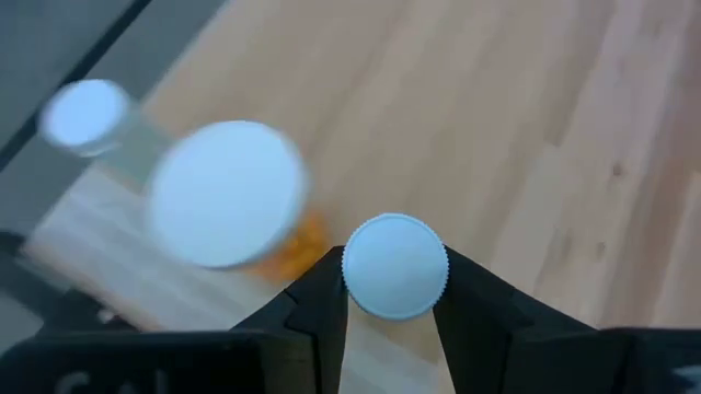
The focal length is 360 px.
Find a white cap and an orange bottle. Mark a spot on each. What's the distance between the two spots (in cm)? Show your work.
White cap: pixel (394, 266), depth ~ 8.4 cm
Orange bottle: pixel (227, 208), depth ~ 9.6 cm
Offset across the image ~ 4.6 cm
Depth offset = 9.6 - 8.4 = 1.2 cm
Distance = sqrt(offset across the image**2 + depth offset**2) = sqrt(4.6**2 + 1.2**2) = 4.8 cm
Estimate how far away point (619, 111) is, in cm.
33.3
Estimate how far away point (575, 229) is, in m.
0.299
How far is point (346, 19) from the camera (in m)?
0.203
